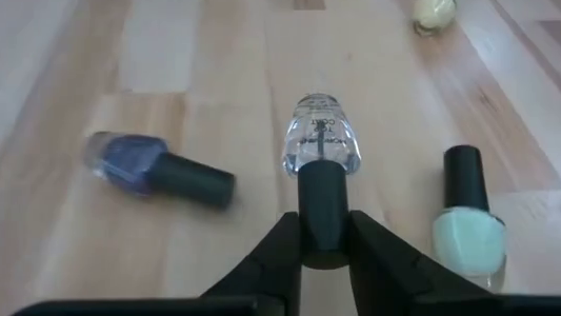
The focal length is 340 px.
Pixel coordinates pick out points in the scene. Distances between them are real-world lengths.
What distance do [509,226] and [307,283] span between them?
0.293 feet

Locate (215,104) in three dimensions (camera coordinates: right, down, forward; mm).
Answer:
(-34, -28, 179)

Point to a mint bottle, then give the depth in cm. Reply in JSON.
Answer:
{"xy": [469, 228], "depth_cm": 12.2}

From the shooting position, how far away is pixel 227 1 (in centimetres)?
24.3

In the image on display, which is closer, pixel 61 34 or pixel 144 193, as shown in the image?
pixel 144 193

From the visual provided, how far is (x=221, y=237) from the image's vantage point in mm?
134

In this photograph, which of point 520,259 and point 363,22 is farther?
point 363,22

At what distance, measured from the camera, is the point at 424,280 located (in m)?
0.062

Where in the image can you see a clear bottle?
(322, 144)

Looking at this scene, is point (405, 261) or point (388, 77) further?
point (388, 77)

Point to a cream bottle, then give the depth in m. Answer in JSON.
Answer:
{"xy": [432, 2], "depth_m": 0.219}

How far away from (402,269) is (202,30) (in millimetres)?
199

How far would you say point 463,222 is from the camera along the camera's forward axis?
0.405 ft

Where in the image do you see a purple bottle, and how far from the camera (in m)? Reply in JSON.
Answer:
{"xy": [156, 171], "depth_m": 0.138}

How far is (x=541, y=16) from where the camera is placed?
0.243 meters

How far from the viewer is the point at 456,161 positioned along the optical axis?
5.66 inches

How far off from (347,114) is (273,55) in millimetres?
62

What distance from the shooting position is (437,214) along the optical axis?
14.1 centimetres

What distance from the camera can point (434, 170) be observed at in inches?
6.11

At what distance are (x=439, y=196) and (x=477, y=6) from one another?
183 millimetres

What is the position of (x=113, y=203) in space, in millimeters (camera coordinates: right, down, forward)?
(-69, 19, 143)
